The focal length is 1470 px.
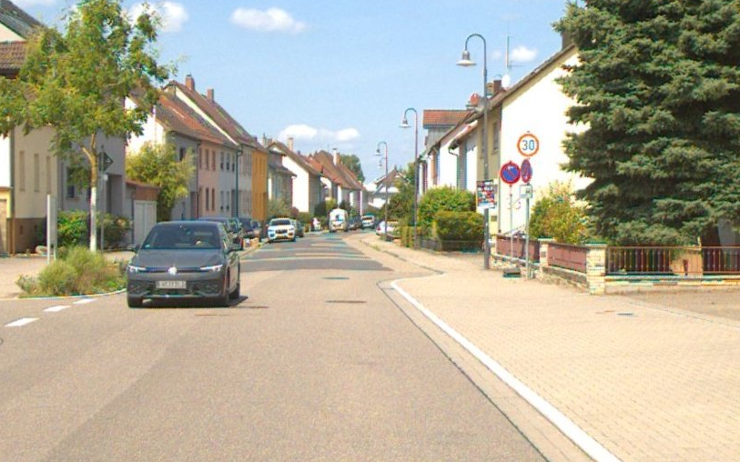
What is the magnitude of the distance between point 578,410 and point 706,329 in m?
8.03

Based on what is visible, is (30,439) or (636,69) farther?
(636,69)

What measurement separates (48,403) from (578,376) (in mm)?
5132

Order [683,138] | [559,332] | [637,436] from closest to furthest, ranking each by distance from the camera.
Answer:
[637,436]
[559,332]
[683,138]

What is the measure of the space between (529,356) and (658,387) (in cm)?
352

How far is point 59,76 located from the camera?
35.1 meters

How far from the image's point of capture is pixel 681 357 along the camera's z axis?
1581 centimetres

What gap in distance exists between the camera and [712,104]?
31140 millimetres

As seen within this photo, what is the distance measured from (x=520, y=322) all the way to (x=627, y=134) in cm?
1085

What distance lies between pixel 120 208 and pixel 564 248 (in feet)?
146

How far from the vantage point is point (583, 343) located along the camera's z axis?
18.3m

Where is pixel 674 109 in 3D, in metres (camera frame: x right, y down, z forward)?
(6.43, -2.45, 30.92)

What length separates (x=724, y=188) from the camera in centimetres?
3050

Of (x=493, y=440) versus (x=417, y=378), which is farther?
(x=417, y=378)

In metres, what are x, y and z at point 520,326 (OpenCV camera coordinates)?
(2.17, 1.33, 21.17)

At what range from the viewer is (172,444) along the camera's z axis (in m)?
10.2

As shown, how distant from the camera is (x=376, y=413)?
12022mm

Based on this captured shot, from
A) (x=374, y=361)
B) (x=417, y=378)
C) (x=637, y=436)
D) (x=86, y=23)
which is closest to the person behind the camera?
(x=637, y=436)

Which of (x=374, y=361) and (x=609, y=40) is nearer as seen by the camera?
(x=374, y=361)

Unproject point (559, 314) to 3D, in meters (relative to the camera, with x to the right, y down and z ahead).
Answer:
(3.09, 1.30, 23.89)

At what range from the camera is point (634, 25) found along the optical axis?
3086cm

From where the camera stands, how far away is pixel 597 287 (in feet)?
99.2

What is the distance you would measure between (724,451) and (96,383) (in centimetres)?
683
